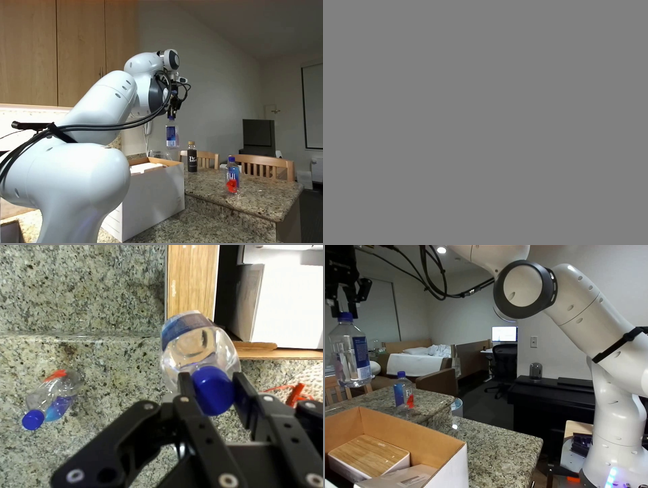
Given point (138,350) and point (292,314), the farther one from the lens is point (138,350).
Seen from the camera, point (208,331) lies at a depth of 19.4 cm.
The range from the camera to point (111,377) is 58.6 cm.
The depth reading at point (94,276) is 61.5 cm.
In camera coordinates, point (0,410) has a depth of 61.2 cm.
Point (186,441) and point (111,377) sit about 50.6 cm from each other.
